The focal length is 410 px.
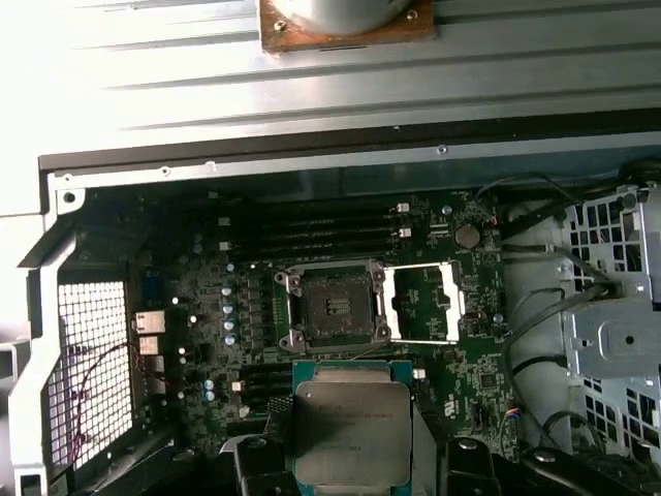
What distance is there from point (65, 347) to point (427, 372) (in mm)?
264

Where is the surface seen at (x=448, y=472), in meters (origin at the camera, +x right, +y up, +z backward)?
(0.029, -0.053, -0.097)

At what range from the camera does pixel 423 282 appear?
1.143 ft

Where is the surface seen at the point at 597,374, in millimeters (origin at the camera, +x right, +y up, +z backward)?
(174, -79, -263)

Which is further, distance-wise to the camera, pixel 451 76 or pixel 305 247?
pixel 451 76

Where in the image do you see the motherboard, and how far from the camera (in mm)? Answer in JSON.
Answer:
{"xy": [208, 311], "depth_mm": 350}

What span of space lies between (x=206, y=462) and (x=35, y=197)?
17.1cm

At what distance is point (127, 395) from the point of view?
0.31 m

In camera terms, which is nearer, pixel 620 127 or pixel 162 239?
pixel 620 127

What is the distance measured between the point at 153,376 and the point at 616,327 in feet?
1.12

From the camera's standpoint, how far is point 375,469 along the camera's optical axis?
0.15 m

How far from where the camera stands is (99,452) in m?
0.26

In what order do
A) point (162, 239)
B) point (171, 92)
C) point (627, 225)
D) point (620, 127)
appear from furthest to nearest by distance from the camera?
point (171, 92) → point (162, 239) → point (627, 225) → point (620, 127)

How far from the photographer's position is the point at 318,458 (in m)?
0.15

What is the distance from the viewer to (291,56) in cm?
37.8

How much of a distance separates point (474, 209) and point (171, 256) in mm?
263

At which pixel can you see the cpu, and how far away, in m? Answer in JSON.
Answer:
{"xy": [351, 428], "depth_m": 0.150}

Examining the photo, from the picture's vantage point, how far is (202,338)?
1.144 feet

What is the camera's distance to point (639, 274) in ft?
0.90
